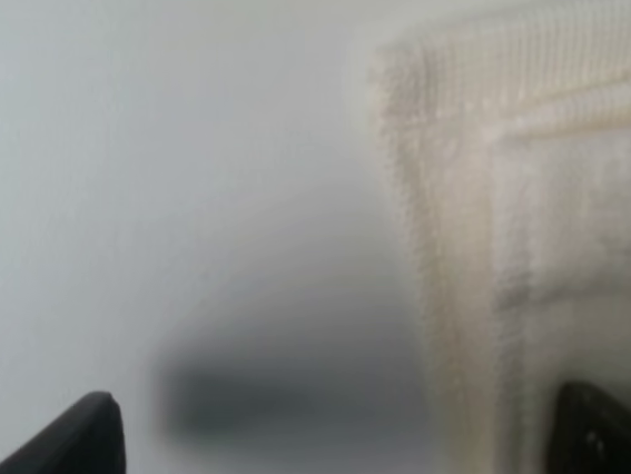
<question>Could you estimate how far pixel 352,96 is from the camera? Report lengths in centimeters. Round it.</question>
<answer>Approx. 12cm</answer>
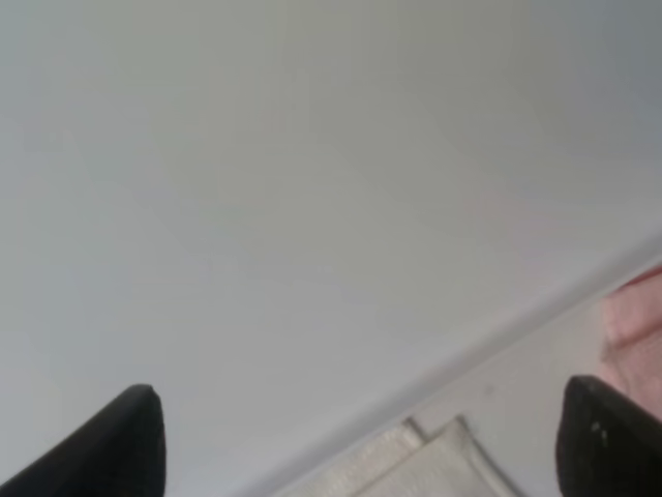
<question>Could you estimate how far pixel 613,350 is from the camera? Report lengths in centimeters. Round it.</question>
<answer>Approx. 27cm</answer>
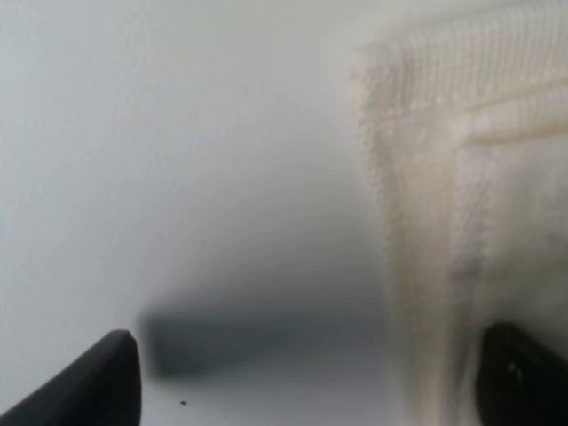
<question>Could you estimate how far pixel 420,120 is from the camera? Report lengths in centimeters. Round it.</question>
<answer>Approx. 11cm</answer>
